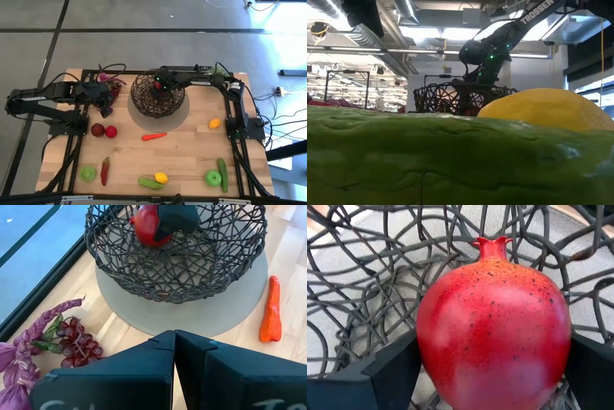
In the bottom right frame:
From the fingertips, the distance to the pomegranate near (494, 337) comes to 42 millimeters.
